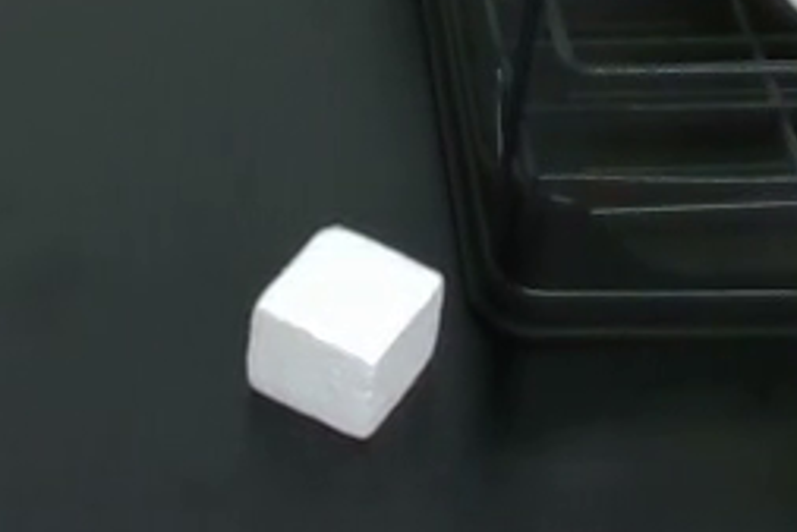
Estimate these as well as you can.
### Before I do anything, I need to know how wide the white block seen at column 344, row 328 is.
Approximately 4.2 cm.

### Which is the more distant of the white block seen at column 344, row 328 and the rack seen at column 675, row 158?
The rack is farther.

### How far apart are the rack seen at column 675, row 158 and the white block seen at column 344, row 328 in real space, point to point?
About 12.9 cm apart.

